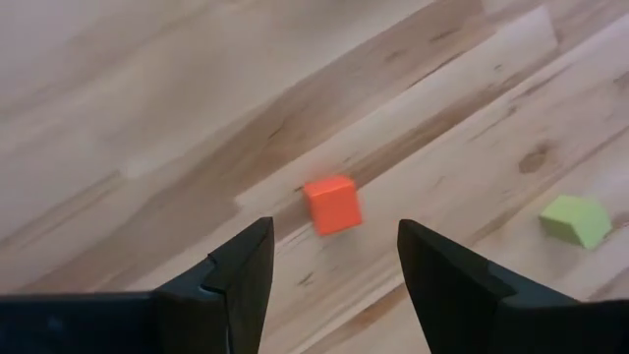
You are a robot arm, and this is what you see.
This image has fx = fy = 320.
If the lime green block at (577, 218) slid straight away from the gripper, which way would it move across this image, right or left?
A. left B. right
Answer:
B
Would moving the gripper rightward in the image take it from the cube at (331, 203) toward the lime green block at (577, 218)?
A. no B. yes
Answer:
B
